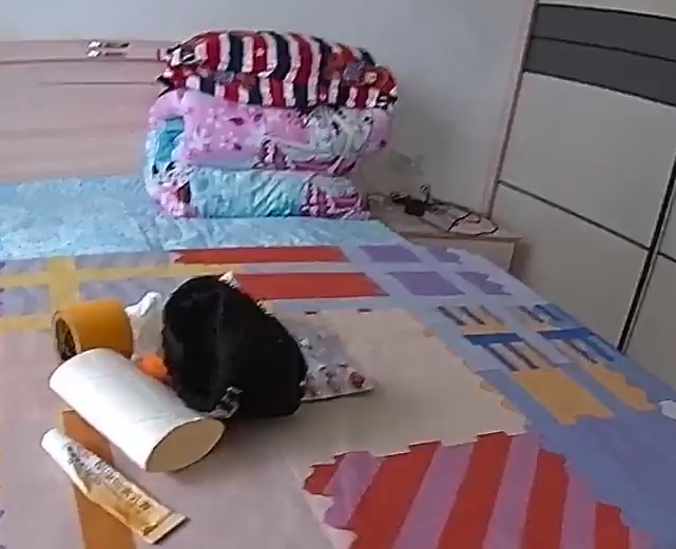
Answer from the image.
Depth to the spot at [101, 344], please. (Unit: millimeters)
I'd say 392 mm.
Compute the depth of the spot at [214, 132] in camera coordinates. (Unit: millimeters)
1684 mm, roughly.
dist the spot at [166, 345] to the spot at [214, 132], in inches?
approx 55.5 in
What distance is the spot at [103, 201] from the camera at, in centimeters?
That's 180.9 cm.
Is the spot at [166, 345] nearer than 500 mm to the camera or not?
yes
